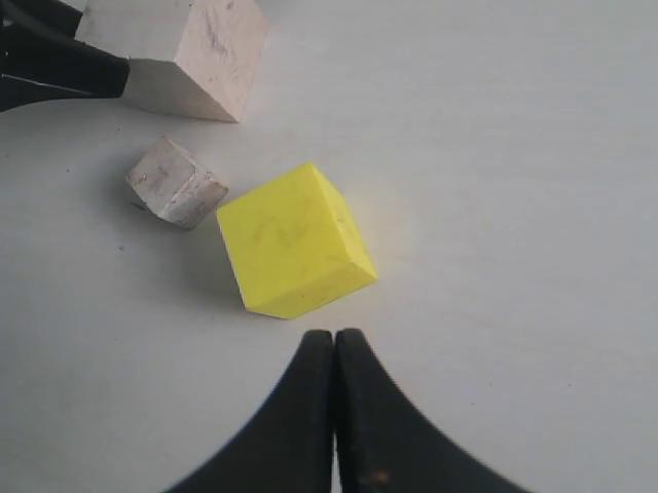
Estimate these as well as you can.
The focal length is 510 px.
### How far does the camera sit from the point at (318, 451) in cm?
The point at (318, 451) has a depth from the camera of 7.1 cm.

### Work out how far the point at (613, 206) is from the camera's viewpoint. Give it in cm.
The point at (613, 206) appears at a camera distance of 26.9 cm.

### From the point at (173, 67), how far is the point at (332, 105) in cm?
The actual distance between the point at (173, 67) and the point at (332, 105) is close to 10.4 cm.

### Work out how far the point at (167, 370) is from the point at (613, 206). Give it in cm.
The point at (167, 370) and the point at (613, 206) sit about 28.0 cm from each other.

